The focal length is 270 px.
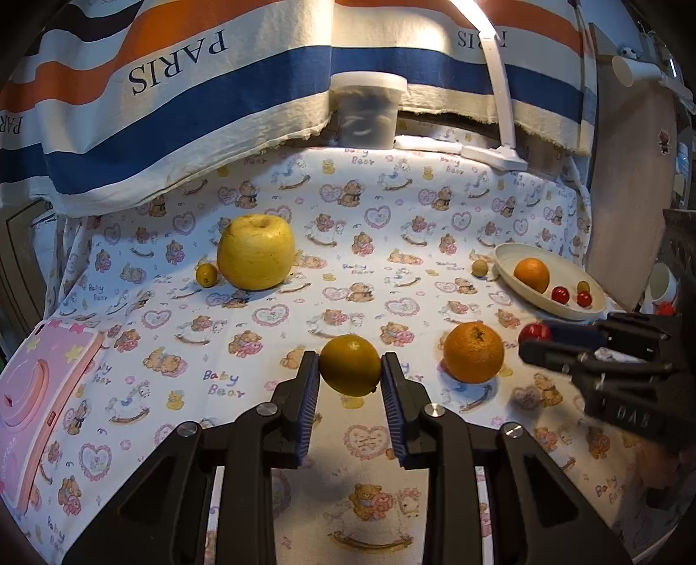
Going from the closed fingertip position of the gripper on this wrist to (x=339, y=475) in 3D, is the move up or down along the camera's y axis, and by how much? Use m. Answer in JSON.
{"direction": "down", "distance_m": 0.071}

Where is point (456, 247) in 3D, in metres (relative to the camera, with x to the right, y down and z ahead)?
(0.169, -0.068, 0.385)

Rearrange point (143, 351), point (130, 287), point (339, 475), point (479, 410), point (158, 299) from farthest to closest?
point (130, 287)
point (158, 299)
point (143, 351)
point (479, 410)
point (339, 475)

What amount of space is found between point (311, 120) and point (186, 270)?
252 mm

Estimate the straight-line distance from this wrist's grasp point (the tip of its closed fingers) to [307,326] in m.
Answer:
0.115

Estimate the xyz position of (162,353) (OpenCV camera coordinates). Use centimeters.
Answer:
(-16.6, 5.7, 19.4)

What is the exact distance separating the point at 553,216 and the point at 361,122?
0.383 metres

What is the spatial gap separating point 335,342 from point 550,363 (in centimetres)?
13.1

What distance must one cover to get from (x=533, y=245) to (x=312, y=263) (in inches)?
15.28

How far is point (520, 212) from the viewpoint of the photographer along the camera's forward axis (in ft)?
1.232

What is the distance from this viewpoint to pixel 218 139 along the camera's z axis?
9.04 inches

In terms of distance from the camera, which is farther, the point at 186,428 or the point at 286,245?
the point at 286,245

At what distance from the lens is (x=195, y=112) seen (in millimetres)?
208

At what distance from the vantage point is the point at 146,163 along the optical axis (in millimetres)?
213

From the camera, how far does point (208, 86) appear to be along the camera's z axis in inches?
7.78

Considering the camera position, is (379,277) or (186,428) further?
(379,277)

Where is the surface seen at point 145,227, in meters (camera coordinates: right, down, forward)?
(-0.282, -0.090, 0.289)

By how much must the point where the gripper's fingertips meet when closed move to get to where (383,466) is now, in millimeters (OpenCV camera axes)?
(22, 69, 2)

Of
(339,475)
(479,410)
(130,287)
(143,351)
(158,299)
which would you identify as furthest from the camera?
(130,287)

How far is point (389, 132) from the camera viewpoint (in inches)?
12.21

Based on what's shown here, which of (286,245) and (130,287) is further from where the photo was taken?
(130,287)

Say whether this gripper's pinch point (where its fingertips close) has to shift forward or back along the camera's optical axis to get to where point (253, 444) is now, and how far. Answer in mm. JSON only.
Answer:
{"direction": "back", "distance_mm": 69}

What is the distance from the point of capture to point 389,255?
0.365 m

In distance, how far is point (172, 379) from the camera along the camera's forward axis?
0.566 feet

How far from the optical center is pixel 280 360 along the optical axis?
7.99 inches

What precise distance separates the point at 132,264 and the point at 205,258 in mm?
124

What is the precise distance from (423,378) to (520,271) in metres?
0.194
